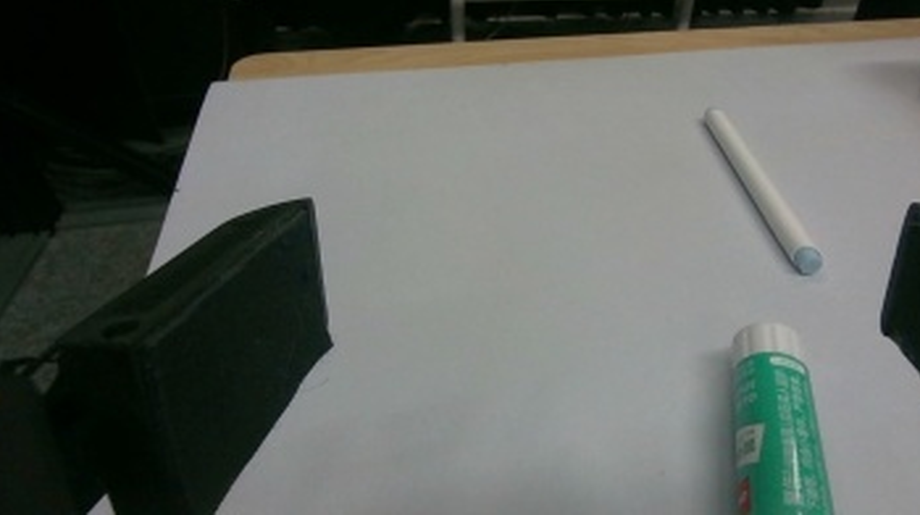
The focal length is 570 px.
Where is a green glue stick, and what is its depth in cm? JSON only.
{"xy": [779, 424], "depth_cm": 16.8}
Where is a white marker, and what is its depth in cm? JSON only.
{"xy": [760, 187], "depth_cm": 29.8}
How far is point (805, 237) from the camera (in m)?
0.262
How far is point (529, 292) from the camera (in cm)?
23.9
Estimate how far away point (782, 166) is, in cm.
33.6
